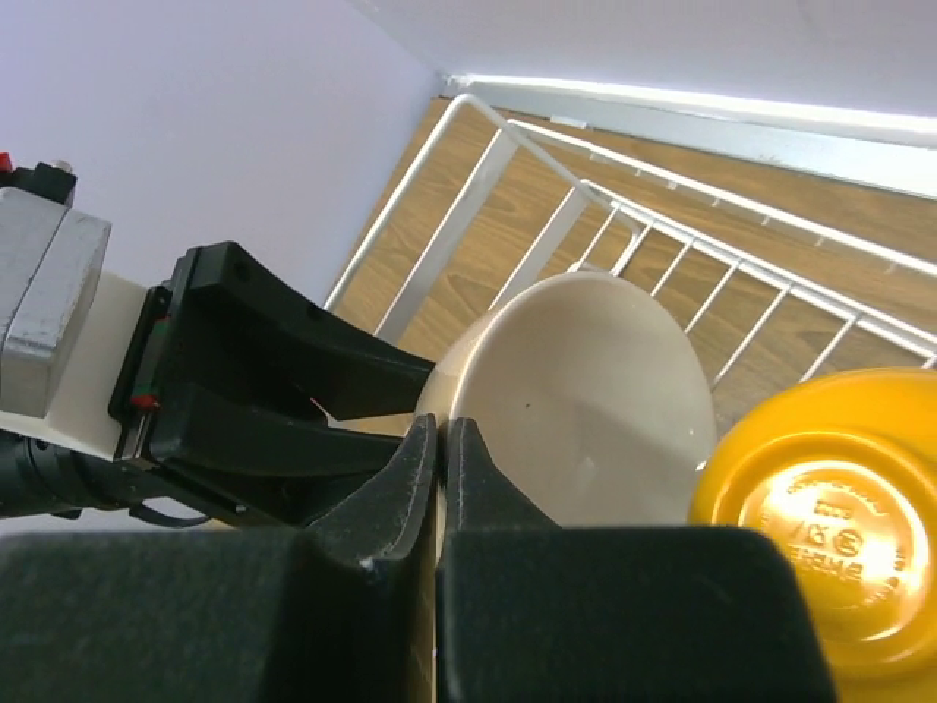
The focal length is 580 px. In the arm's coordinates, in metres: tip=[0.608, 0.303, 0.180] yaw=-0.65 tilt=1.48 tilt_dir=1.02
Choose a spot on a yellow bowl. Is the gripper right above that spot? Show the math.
Yellow bowl: at (827, 469)
Where the gripper would land: (609, 491)
Error right in the picture ≈ 0.074 m
Error up in the picture ≈ -0.025 m, ignoring height (the point only appears above the landing spot because of the viewpoint)
Picture right, in the arm's axes = (cos(yaw), sin(yaw)) = (cos(-0.65), sin(-0.65)) = (0.796, -0.605)
Picture up, in the arm's axes = (-sin(yaw), cos(yaw)) = (0.605, 0.796)
Move = error right × picture right + error up × picture up = 0.074 × (0.796, -0.605) + (-0.025) × (0.605, 0.796) = (0.044, -0.065) m
Target = tip + move = (0.608, 0.303) + (0.044, -0.065) = (0.652, 0.238) m
Distance to move = √(0.044² + (-0.065)²) = 0.078 m
Lined up (within 0.02 m)? 0.078 ≥ 0.02, so no
